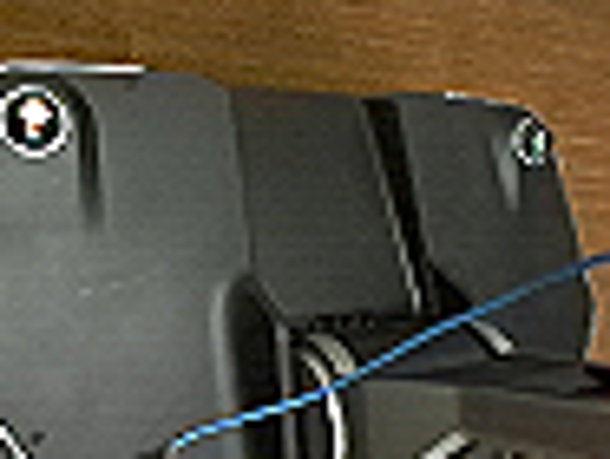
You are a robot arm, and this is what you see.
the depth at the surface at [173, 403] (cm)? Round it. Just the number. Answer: 45
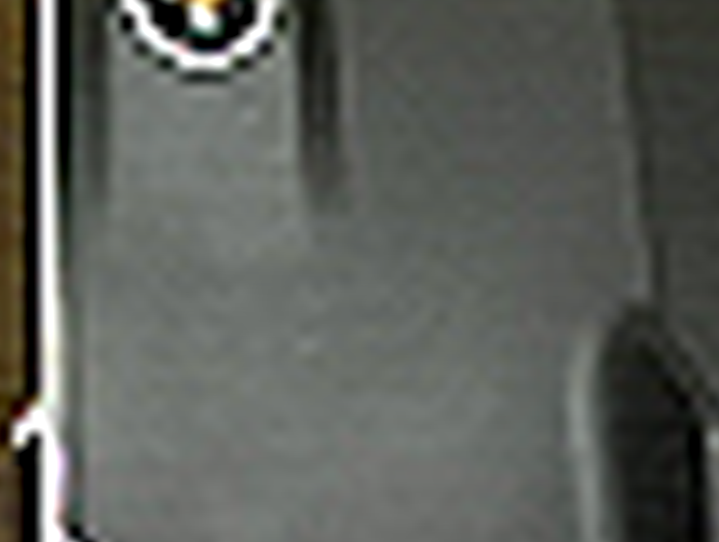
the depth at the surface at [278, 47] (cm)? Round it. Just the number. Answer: 49
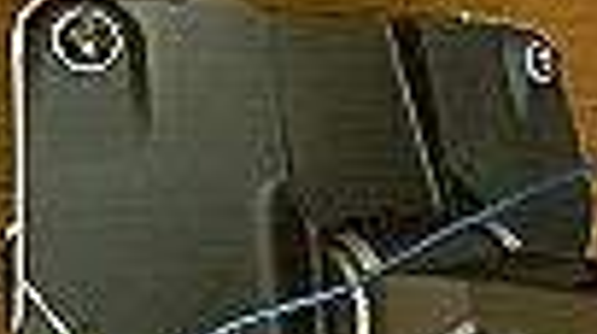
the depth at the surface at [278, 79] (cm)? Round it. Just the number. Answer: 56
